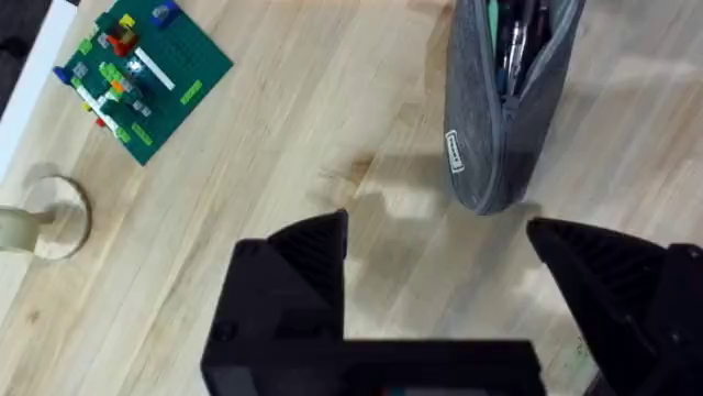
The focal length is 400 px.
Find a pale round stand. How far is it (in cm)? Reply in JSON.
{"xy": [45, 229], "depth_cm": 49.1}
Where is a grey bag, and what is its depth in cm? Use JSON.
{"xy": [494, 130], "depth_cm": 30.8}
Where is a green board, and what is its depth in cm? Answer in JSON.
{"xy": [187, 56], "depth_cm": 45.5}
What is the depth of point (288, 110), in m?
0.437
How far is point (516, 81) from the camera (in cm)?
31.5
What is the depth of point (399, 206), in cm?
41.5
